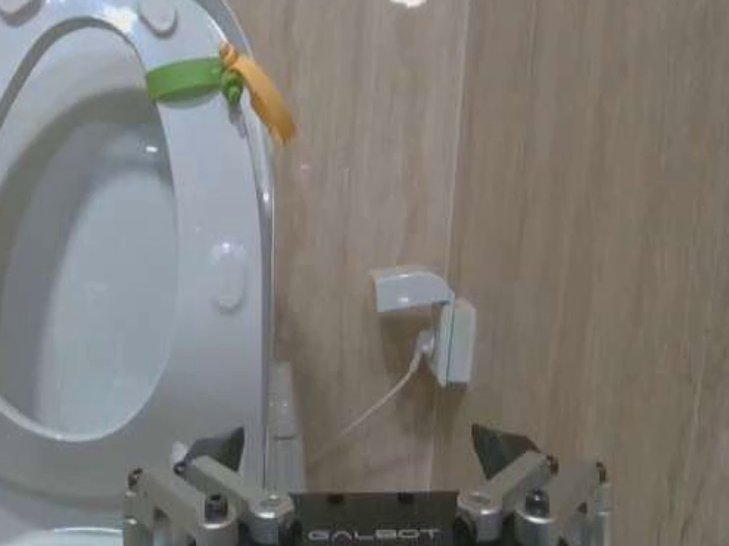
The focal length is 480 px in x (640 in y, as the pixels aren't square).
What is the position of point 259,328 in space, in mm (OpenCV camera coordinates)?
(-97, 38, 433)

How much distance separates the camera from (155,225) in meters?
0.522

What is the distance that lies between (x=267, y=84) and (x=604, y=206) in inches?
12.81

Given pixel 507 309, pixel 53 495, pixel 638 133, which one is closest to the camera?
pixel 638 133

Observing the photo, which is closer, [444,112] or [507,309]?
[507,309]

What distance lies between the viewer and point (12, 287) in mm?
474

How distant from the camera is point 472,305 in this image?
0.746 metres

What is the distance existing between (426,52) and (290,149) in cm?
26.5

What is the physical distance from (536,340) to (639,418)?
0.548 ft

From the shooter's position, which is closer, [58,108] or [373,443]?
[58,108]

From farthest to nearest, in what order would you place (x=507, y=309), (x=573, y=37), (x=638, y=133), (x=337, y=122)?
(x=337, y=122) → (x=507, y=309) → (x=573, y=37) → (x=638, y=133)

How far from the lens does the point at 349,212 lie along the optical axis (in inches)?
33.15

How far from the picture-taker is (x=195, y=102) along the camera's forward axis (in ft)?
1.425

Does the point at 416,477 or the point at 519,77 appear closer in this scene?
the point at 519,77

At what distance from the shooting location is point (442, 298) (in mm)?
726

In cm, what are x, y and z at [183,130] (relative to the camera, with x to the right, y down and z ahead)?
(-16.7, -9.8, 43.2)

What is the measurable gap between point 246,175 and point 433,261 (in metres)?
0.491

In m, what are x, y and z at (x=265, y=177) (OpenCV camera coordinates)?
(-0.095, -0.068, 0.452)

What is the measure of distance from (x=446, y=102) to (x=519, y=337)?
0.378 meters

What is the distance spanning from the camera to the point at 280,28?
79.5cm

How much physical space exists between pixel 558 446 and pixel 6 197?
59.1 cm

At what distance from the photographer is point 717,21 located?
359 mm

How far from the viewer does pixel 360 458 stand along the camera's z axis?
2.884 feet
